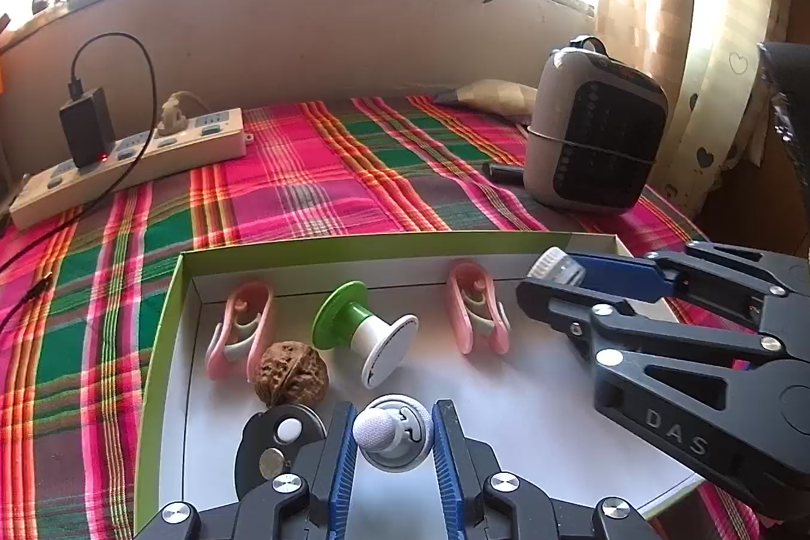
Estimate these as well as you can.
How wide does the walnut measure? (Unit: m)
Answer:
~0.027 metres
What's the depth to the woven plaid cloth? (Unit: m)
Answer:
~0.131 metres
